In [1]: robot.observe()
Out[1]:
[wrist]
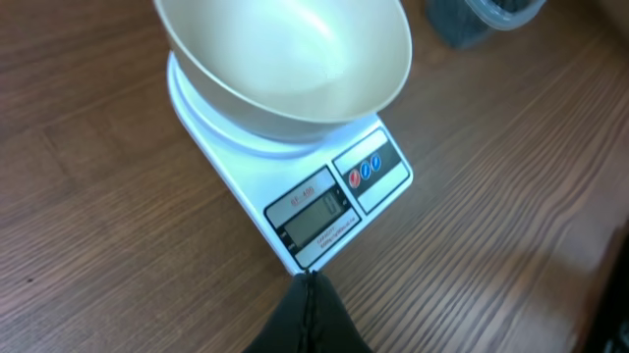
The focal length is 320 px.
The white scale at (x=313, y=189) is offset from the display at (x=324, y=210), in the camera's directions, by 0.9 centimetres to the left, 1.6 centimetres up and 0.1 centimetres back.
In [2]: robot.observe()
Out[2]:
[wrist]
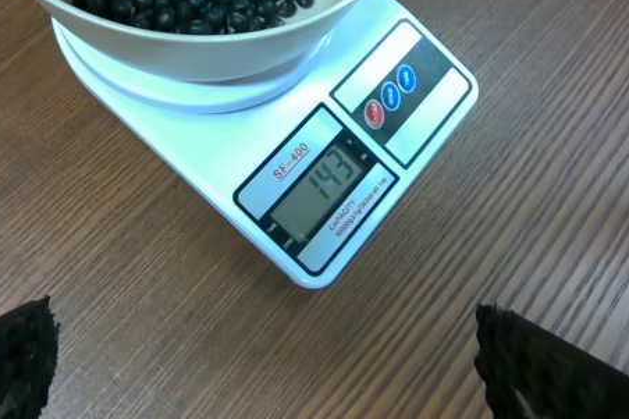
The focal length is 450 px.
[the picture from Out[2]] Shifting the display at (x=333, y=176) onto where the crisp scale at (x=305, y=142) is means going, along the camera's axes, 1.4 centimetres to the left, 1.6 centimetres up and 0.0 centimetres back.
